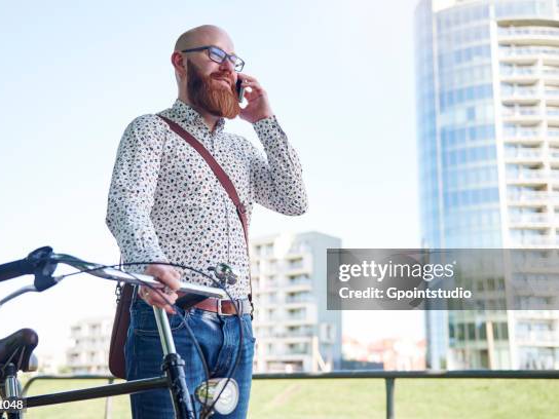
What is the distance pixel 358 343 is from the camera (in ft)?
187

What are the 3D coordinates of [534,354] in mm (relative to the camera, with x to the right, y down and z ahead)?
(15296, 8712, 45193)

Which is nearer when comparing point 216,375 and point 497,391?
point 216,375

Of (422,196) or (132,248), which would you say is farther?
(422,196)

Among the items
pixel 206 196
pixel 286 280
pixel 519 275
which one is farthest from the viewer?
pixel 286 280

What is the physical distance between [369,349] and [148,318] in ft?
179

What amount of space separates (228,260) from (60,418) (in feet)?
7.49

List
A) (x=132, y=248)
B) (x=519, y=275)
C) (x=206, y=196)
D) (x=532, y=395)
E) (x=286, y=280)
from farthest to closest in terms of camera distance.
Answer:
(x=286, y=280) → (x=519, y=275) → (x=532, y=395) → (x=206, y=196) → (x=132, y=248)

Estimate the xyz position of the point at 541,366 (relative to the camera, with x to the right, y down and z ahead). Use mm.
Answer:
(15165, 9089, 43753)

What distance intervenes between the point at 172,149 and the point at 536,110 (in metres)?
50.5

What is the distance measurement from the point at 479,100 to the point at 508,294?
12.9m

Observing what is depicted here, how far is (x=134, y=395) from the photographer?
1512 mm

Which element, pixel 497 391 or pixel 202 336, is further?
pixel 497 391

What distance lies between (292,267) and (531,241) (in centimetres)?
2213

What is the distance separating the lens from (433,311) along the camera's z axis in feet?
163

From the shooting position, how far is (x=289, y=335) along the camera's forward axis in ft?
202

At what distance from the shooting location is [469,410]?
230 inches

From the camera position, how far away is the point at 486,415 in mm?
5715

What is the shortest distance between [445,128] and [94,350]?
26.6 m

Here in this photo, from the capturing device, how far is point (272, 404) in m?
5.75

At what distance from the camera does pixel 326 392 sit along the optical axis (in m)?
5.40

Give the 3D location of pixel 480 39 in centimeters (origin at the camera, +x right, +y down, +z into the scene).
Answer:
(1336, -1131, 5014)

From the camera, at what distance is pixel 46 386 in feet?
14.8
